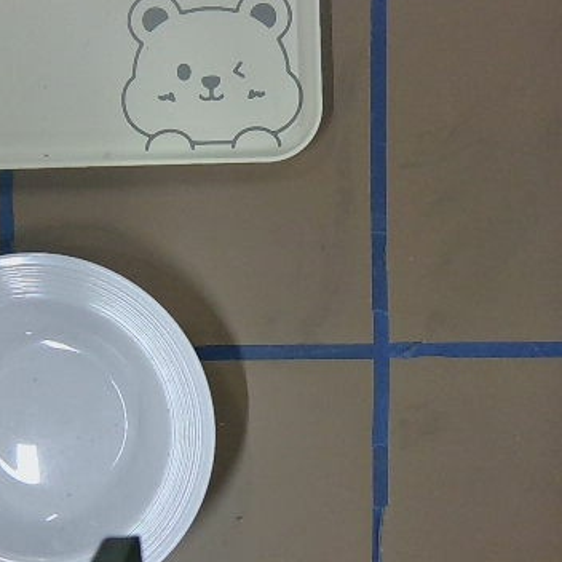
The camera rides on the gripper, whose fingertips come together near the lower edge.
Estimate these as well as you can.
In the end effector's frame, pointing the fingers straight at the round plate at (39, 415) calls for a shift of 189 millimeters left and 66 millimeters down.
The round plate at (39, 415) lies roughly 375 millimeters from the fingertips.
